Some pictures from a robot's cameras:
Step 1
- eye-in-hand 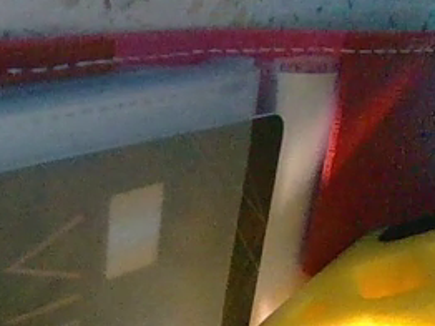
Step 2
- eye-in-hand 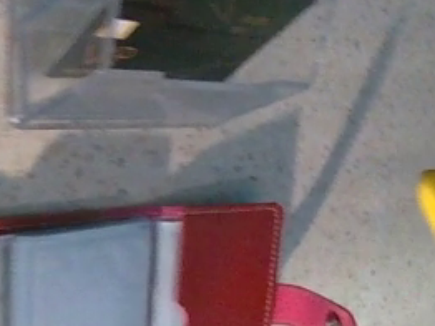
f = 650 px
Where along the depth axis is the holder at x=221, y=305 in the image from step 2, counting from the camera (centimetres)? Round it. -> Approximately 29 cm.
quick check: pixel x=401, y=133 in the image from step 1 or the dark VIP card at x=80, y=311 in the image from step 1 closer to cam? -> It looks like the dark VIP card at x=80, y=311 in the image from step 1 is nearer.
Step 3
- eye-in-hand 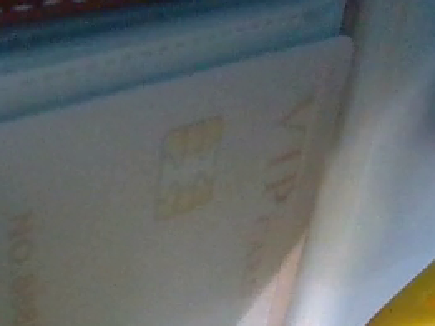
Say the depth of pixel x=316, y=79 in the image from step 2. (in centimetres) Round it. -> 34 cm, roughly.
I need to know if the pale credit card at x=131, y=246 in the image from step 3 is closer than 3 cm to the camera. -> no
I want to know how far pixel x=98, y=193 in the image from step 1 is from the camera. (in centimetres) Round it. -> I'd say 7 cm.
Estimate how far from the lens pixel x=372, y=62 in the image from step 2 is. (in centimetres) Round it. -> Estimated at 38 cm.
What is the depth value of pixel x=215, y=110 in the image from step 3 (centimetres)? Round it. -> Depth: 7 cm.
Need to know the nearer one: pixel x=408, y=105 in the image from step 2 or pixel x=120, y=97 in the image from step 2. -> Pixel x=120, y=97 in the image from step 2 is nearer the lens.
